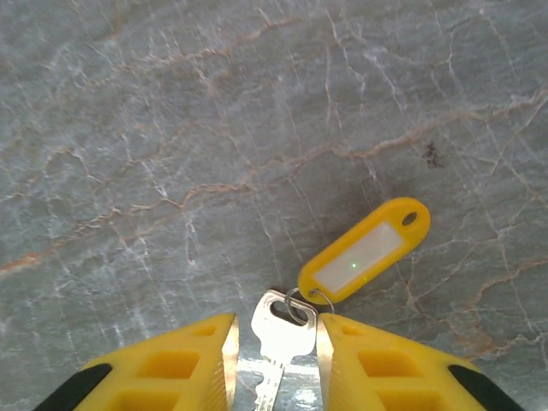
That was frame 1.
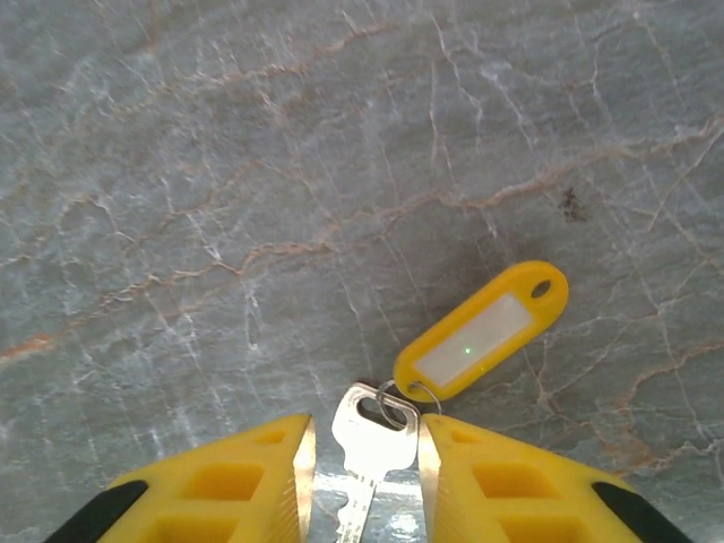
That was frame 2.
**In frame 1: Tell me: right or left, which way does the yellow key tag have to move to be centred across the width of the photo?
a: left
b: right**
a

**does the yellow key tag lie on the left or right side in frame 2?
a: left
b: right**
b

